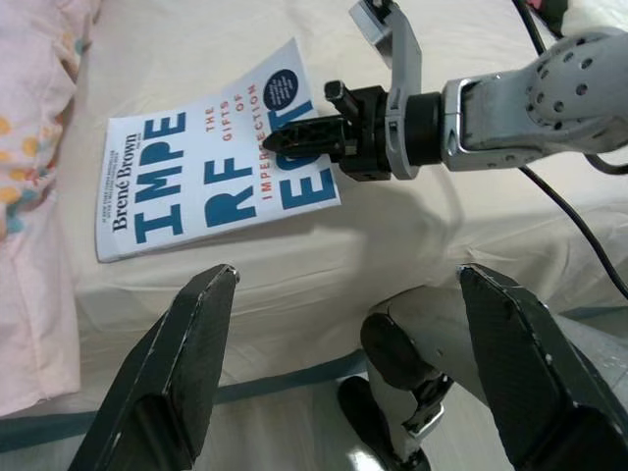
Operator: So how far away from us is the spot at [588, 417] in this picture? Round it.
Robot: 6 cm
Operator: Depth of the spot at [600, 83] from the viewer? Round it.
Robot: 19 cm
Operator: Is the spot at [55, 184] or is the spot at [384, 160] the farther one from the camera?
Robot: the spot at [55, 184]
Operator: Can you tell if the spot at [272, 84] is more than 20 cm away from the camera?
Robot: yes
Operator: Find the depth of the spot at [50, 282]. Round it.
Robot: 28 cm
Operator: Is it more than 20 cm from the camera to the spot at [469, 231]?
Robot: yes
